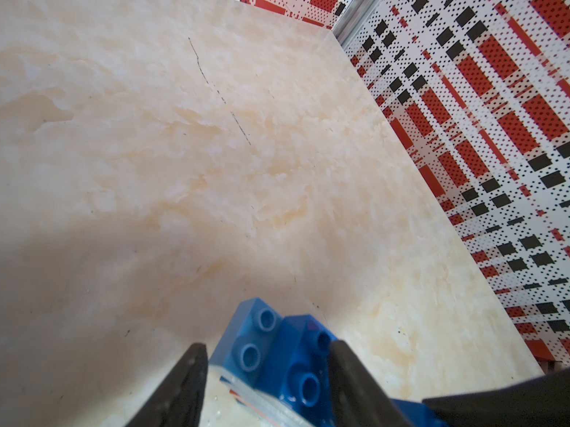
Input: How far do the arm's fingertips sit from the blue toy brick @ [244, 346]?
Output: 1.3 cm.
